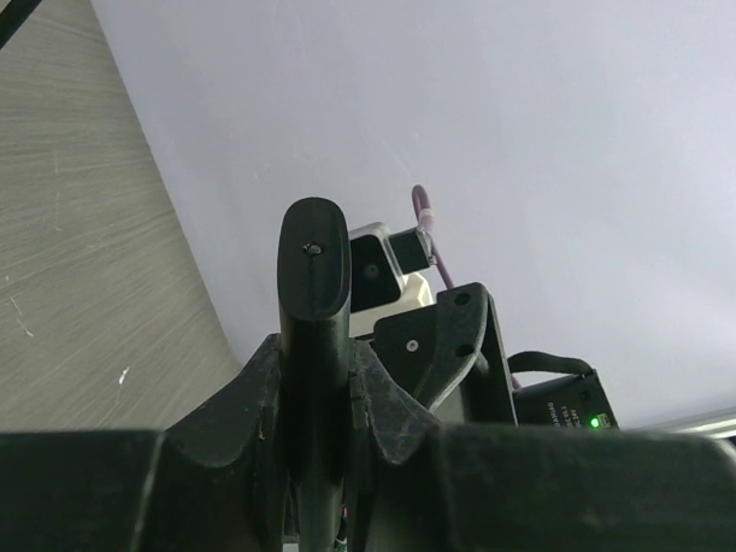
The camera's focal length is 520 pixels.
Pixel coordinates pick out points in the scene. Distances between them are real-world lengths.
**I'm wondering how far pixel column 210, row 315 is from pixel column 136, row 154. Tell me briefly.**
Straight line: 10.1 in.

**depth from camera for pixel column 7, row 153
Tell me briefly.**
Roughly 18.1 in from the viewpoint.

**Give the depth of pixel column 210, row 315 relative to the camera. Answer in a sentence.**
The camera is 31.0 in from pixel column 210, row 315.

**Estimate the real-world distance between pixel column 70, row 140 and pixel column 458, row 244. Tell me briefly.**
Somewhere around 21.5 in.

